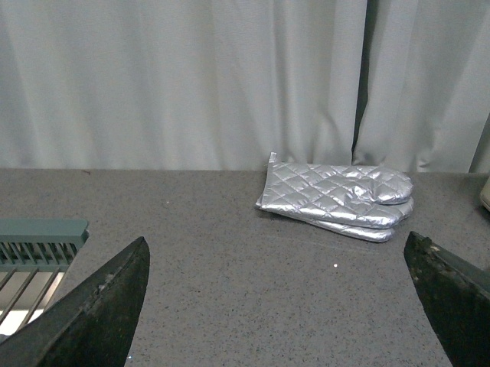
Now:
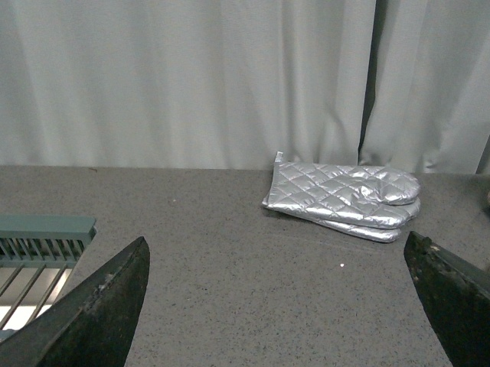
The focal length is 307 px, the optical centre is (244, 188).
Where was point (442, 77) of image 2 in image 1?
[433, 77]
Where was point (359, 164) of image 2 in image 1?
[353, 163]
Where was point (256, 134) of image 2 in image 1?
[249, 135]
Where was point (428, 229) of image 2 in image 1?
[421, 228]
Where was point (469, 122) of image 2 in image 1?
[461, 121]
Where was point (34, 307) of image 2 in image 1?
[27, 311]
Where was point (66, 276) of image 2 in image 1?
[58, 280]
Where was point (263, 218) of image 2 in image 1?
[257, 219]
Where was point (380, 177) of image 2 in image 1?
[374, 177]
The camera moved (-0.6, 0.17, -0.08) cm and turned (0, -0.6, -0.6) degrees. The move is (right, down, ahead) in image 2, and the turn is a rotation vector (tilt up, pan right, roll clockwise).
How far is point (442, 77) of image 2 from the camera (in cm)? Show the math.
Match in image 1: (433, 77)
Lens distortion: small
With the camera's turn undone = (433, 77) rotated by (0, 0.6, 0.6) degrees = (439, 78)
Shift in x = 439 − 442 = -3 px, too small to triangulate
Estimated depth ≈ 55.4 cm
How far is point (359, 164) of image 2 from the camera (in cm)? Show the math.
Match in image 1: (353, 163)
Lens distortion: small
With the camera's turn undone = (353, 163) rotated by (0, 0.6, 0.6) degrees = (357, 164)
Shift in x = 357 − 359 = -2 px, too small to triangulate
Estimated depth ≈ 64.0 cm
